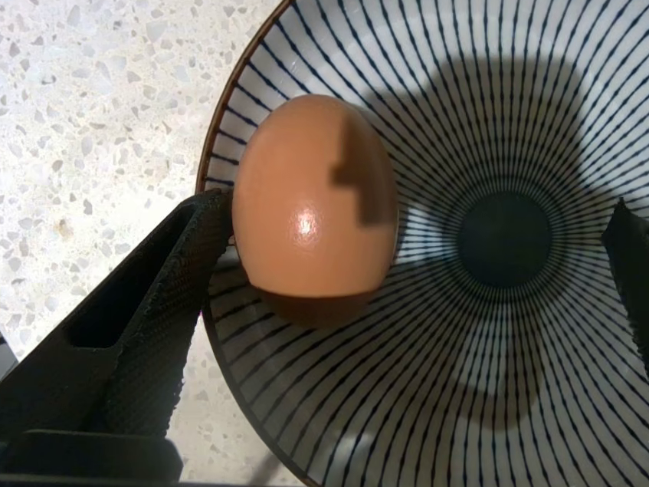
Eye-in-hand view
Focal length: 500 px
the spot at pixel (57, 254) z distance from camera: 162 mm
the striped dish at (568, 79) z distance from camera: 150 mm
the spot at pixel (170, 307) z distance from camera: 93 mm
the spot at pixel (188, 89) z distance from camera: 159 mm
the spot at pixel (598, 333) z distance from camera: 153 mm
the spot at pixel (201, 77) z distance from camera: 159 mm
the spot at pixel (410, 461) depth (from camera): 147 mm
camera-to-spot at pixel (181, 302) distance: 99 mm
